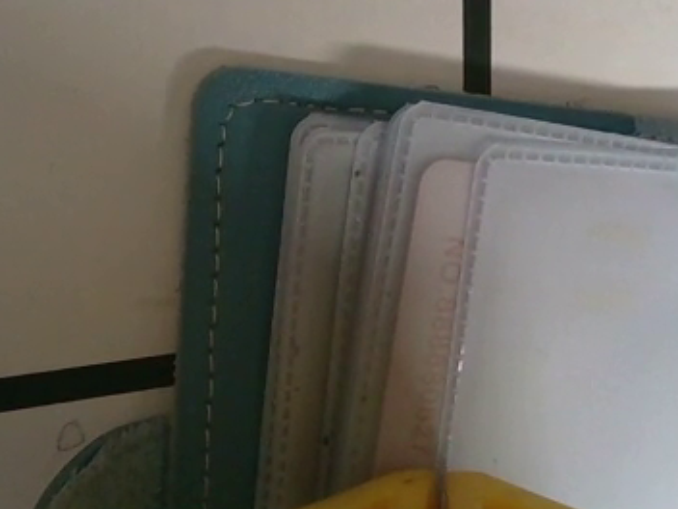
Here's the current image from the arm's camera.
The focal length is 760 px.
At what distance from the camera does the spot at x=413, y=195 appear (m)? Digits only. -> 0.085
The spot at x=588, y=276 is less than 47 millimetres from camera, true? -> No.
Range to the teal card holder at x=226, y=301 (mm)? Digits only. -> 90
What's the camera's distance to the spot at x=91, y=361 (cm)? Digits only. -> 9.1
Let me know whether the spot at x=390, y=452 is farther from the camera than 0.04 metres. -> Yes.
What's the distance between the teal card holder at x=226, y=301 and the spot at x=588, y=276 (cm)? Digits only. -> 4.4
